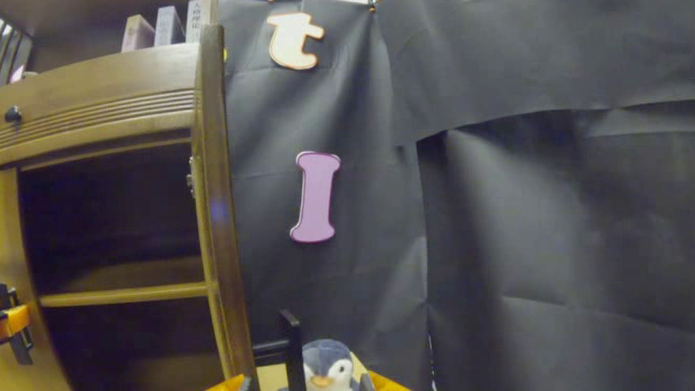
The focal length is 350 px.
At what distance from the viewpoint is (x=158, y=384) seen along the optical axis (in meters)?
0.502

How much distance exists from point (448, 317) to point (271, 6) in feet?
4.385

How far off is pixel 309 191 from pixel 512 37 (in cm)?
72.6

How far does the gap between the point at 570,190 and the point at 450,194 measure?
35.9cm

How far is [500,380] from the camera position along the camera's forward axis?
0.600 meters

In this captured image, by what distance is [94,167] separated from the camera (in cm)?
42.1

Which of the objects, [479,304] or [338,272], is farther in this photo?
[338,272]

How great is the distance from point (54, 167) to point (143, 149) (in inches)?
5.61

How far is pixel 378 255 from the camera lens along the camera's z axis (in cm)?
108.2

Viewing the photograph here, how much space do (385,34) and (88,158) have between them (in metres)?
1.097

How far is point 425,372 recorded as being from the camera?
100.6cm

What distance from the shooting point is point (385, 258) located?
108.6cm

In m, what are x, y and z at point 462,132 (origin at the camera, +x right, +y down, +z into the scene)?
(0.269, -0.172, 0.747)

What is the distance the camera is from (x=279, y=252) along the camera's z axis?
976 millimetres

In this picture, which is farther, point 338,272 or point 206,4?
point 338,272

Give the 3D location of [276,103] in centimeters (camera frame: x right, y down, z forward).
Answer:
(-20.7, -32.3, 98.6)

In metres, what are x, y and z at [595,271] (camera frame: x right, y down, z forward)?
(0.430, 0.120, 0.451)

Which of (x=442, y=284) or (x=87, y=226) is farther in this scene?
(x=442, y=284)

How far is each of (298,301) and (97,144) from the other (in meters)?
0.828

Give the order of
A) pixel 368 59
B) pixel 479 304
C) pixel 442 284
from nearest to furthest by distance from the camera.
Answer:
pixel 479 304 < pixel 442 284 < pixel 368 59

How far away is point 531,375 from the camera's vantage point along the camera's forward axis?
518 millimetres

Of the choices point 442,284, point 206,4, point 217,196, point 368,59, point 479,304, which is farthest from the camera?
point 368,59

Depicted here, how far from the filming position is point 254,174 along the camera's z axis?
94.6cm
